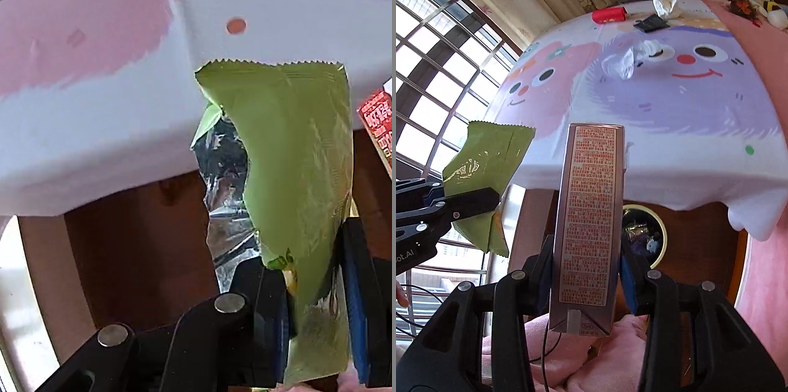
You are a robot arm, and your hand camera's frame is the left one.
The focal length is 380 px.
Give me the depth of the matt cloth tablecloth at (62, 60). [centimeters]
24.6 centimeters
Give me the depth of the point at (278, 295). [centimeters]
8.6 centimeters
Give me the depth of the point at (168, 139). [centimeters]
22.6 centimeters
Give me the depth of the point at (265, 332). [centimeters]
7.8 centimeters
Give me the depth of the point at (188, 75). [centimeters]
22.3 centimeters
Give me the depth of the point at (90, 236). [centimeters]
94.6 centimeters
